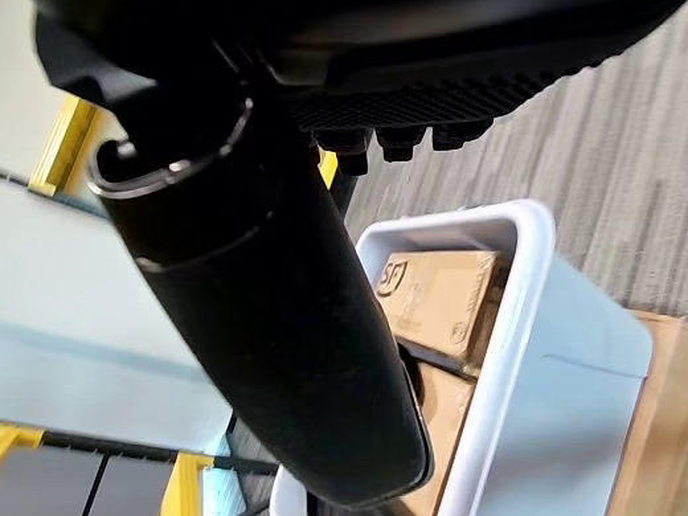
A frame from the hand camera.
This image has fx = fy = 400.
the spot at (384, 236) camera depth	55.1 centimetres
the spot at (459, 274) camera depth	41.6 centimetres
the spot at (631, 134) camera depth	70.2 centimetres
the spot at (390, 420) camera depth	7.5 centimetres
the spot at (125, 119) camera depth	5.2 centimetres
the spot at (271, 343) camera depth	6.0 centimetres
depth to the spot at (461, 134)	10.2 centimetres
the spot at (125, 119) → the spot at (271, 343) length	3.6 centimetres
